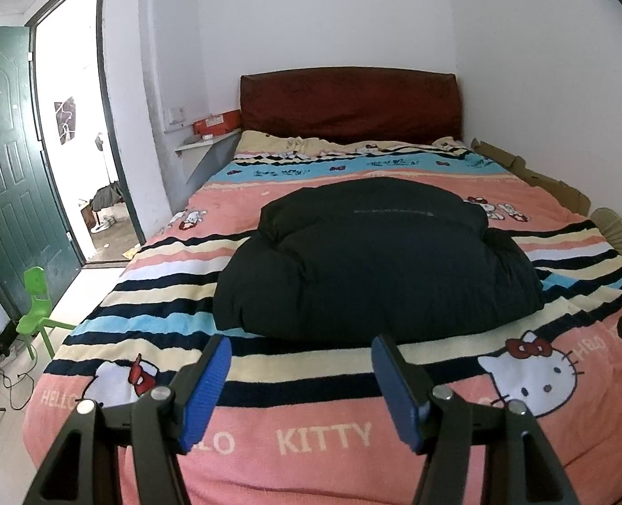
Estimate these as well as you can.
Find a bed and give the pixel.
Answer:
(x=323, y=439)
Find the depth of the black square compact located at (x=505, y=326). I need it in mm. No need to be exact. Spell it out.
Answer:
Not in the image
Would you say the black padded jacket located at (x=377, y=269) lies more than 700 millimetres from where the camera is? (yes/no)
Answer:
No
